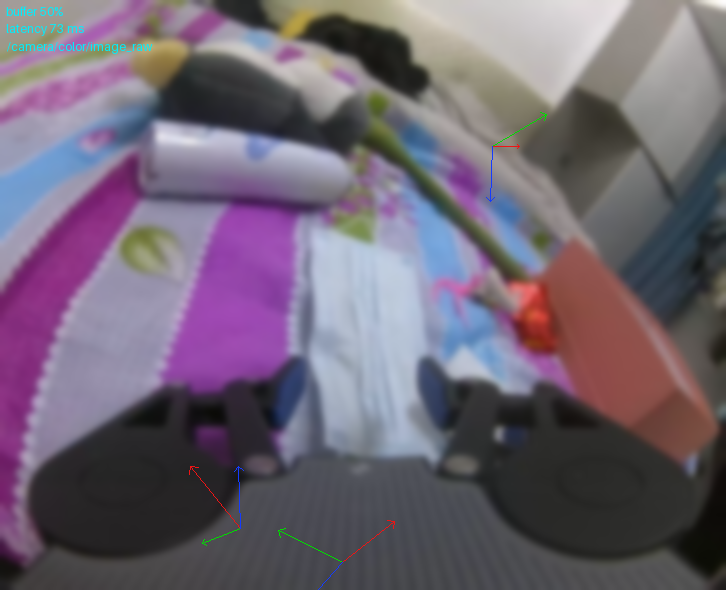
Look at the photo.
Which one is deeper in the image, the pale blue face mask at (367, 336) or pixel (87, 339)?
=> the pale blue face mask at (367, 336)
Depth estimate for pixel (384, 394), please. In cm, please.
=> around 20.3 cm
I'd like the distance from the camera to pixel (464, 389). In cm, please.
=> around 10.3 cm
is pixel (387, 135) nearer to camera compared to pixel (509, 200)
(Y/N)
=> Y
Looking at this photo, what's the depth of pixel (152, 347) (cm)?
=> around 14.4 cm
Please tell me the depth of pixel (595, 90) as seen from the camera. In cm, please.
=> around 146.1 cm
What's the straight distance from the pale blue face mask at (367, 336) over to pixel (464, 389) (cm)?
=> around 13.0 cm
